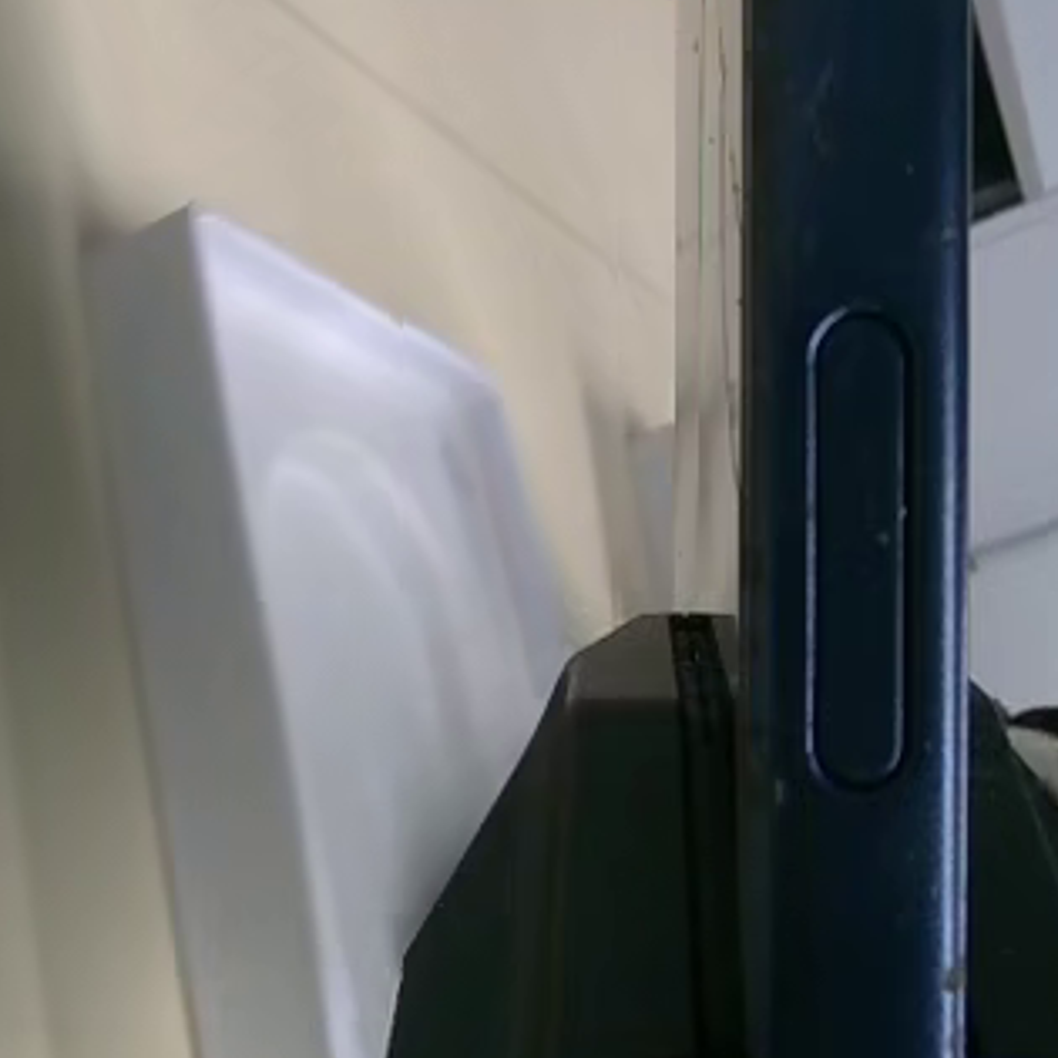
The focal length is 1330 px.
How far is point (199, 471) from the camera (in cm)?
20.9
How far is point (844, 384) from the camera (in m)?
0.060
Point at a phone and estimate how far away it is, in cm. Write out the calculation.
Pixel: (861, 505)
Edges: (743, 534), (965, 534)
Size in the image = 965 - 743 = 222 px
Actual size: about 1.0 cm
Depth = focal length * actual size / size in the image = 1330 * 1.0 / 222 = 6.0 cm
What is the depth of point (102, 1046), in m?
0.170
